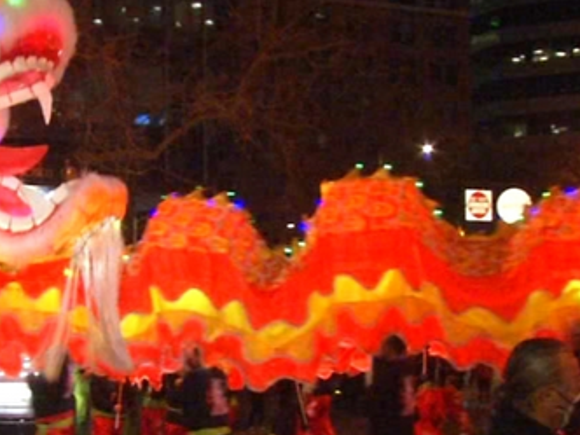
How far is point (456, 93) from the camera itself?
64.2 metres

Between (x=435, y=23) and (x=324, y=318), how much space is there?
5533 cm

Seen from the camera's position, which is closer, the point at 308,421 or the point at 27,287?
the point at 27,287

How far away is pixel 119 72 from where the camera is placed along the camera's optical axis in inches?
812

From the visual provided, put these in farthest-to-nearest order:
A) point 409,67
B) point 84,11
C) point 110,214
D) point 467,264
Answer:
point 409,67 > point 84,11 > point 467,264 > point 110,214

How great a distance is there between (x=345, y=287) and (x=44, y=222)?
2.53 metres

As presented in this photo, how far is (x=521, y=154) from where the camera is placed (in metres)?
46.4

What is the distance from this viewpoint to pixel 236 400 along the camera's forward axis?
25.1m

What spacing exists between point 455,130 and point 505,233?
3351 cm

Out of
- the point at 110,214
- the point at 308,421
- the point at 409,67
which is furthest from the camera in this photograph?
the point at 409,67

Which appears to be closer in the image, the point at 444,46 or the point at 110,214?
the point at 110,214

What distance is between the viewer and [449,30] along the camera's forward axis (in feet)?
210

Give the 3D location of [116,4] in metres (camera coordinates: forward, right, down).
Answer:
(31.78, -3.87, -4.76)

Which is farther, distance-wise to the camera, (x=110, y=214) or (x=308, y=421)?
(x=308, y=421)

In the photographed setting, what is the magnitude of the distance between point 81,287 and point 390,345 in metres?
4.10

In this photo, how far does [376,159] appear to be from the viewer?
34.6 meters

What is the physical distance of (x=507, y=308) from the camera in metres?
9.39

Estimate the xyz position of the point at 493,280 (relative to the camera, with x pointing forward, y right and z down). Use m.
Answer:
(9.47, 1.32, 0.41)

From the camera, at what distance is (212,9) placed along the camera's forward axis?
39.6 metres

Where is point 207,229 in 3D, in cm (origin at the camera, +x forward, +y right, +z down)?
(968, -56, 8)

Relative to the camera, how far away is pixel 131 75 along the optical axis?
23425mm

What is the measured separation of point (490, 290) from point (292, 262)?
134 centimetres

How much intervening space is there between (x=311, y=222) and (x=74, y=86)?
39.8 feet
